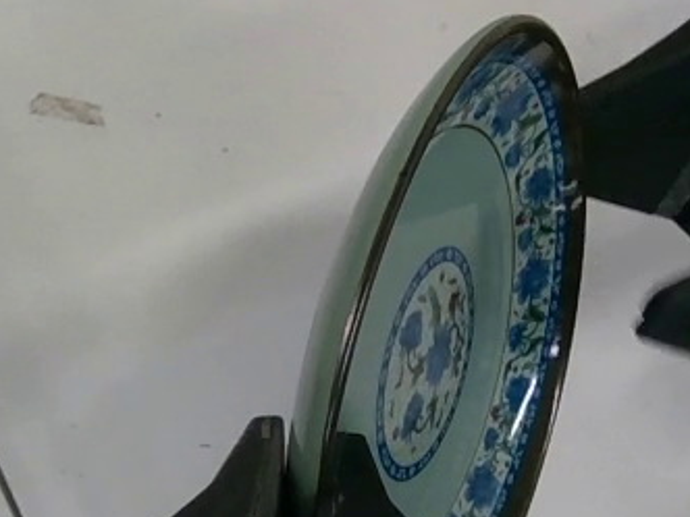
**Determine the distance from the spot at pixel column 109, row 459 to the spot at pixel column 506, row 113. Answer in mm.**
240

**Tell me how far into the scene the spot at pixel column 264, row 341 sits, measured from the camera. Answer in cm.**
38.5

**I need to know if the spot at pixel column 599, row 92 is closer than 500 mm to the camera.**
Yes.

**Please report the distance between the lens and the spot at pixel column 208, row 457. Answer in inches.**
14.2

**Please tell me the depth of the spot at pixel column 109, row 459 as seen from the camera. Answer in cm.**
34.2

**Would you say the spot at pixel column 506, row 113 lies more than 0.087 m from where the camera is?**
Yes.

